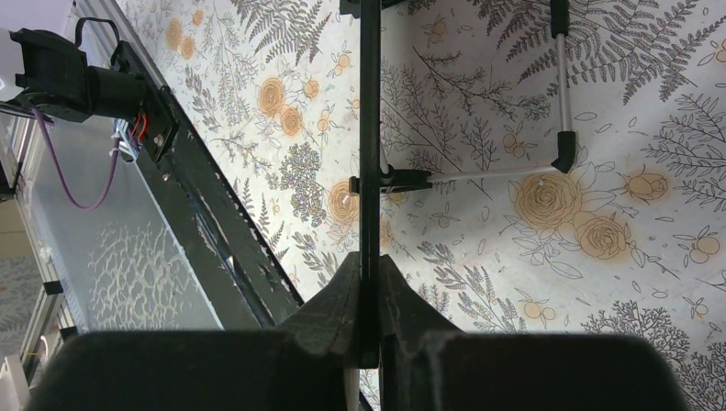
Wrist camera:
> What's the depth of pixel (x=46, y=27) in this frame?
27.7 inches
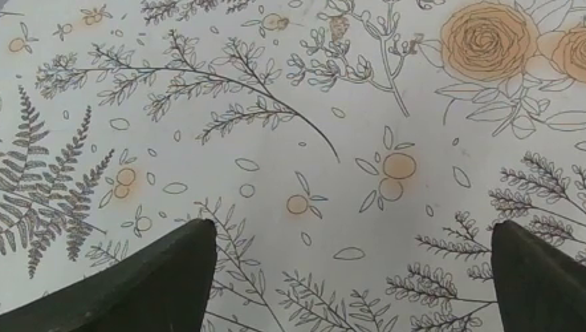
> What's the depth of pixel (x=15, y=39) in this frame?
11.9 inches
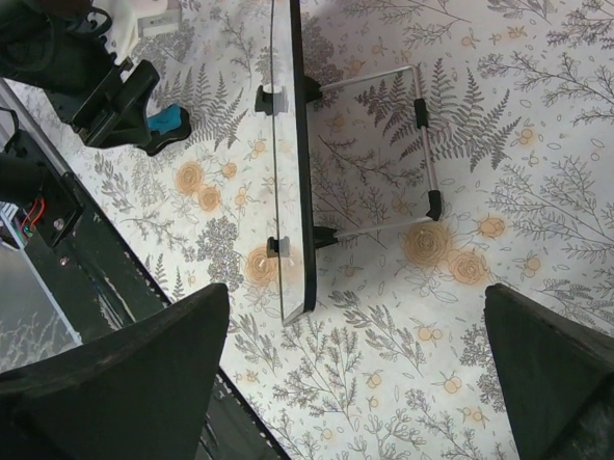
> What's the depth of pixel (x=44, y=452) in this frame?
2.6 inches
